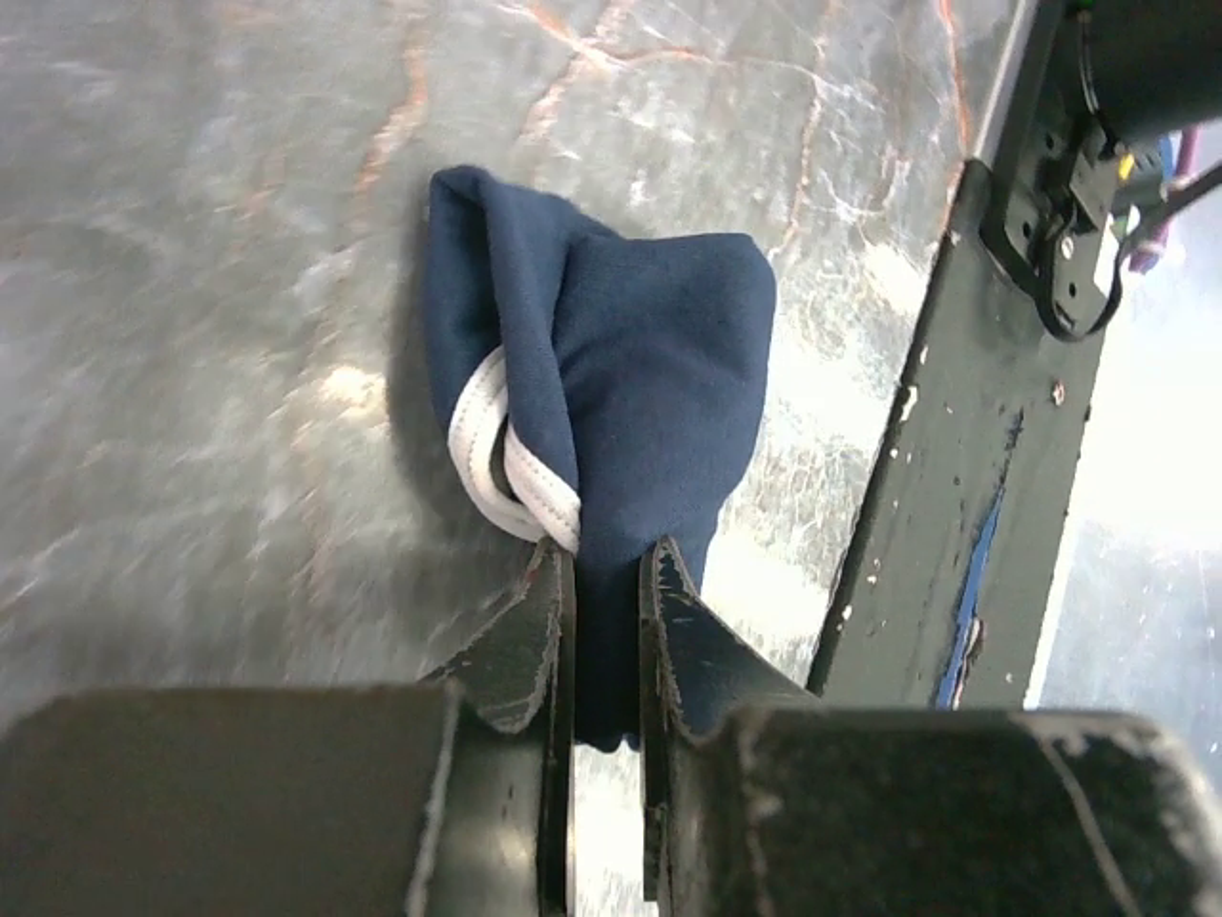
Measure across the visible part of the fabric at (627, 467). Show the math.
Actual size ≈ 5.7 cm
Edges: (449, 448), (740, 480)
Size in pixels = √((740 − 449)² + (480 − 448)²) = 293 px
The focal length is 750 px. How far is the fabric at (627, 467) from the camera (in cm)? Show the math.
Distance = focal length × actual size / size in pixels = 750 × 5.7 / 293 = 14.6 cm
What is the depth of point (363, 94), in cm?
14.1
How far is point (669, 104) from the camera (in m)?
0.184
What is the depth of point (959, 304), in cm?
26.0
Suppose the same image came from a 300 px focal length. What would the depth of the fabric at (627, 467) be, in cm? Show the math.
Distance = focal length × actual size / size in pixels = 300 × 5.7 / 293 = 5.8 cm
